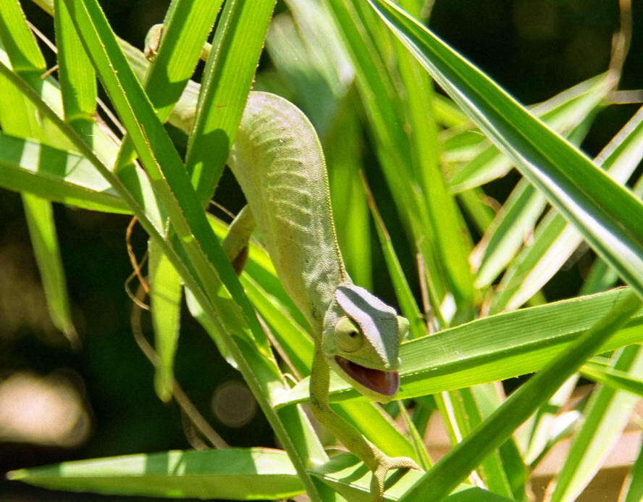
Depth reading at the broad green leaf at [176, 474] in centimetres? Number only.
33.1
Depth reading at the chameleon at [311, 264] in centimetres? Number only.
33.0
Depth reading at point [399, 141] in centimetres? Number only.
37.5
